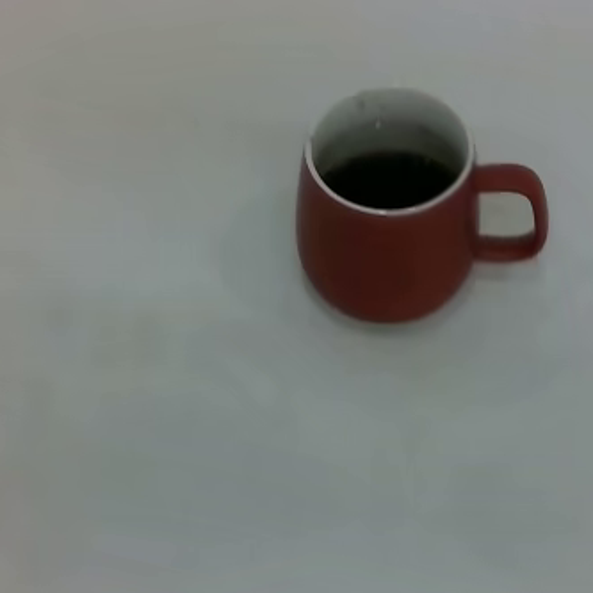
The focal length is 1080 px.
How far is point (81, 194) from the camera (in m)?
0.619
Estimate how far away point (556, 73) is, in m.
0.666
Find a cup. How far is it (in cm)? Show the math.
Position in the image: (381, 248)
Edge pixels: (350, 98), (457, 289)
Apparent span = √((457 - 350)² + (289 - 98)²) = 219 px
Actual span ≈ 11.0 cm
Depth = focal length × actual span / apparent span = 1080 × 11.0 / 219 = 54.2 cm
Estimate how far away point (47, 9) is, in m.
0.692
